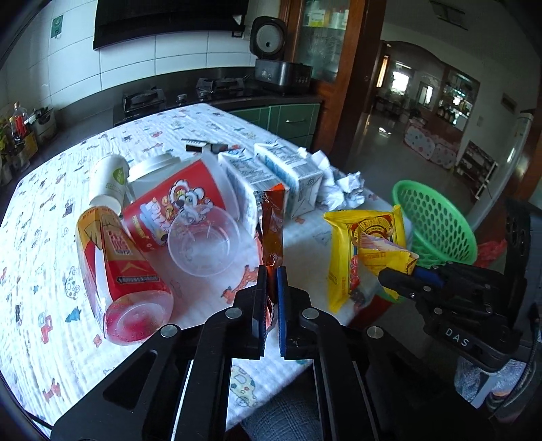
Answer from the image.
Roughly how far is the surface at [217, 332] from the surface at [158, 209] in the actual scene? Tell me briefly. Just about 15.8 cm.
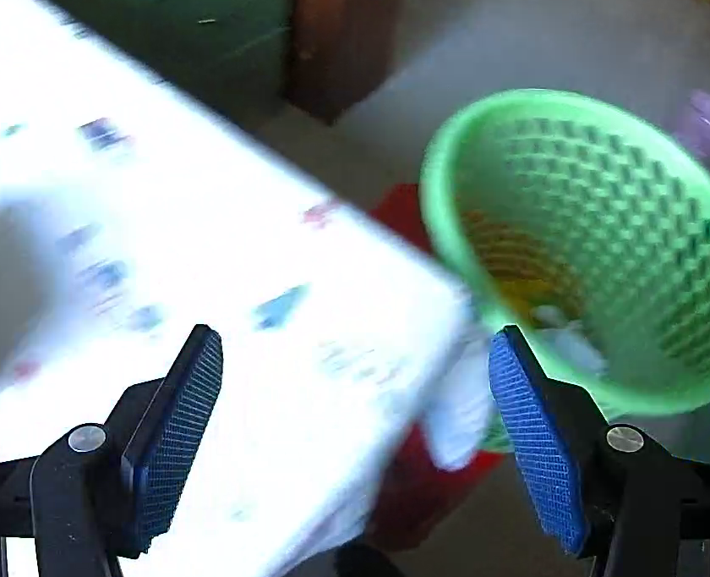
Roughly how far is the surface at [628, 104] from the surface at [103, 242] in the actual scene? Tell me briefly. Just about 201.6 cm.
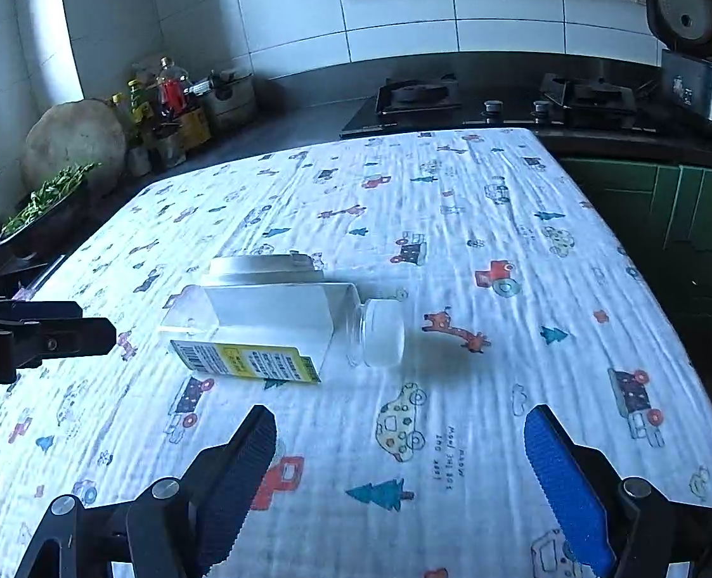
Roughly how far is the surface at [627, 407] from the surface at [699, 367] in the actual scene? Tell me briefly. Just about 113.8 cm.
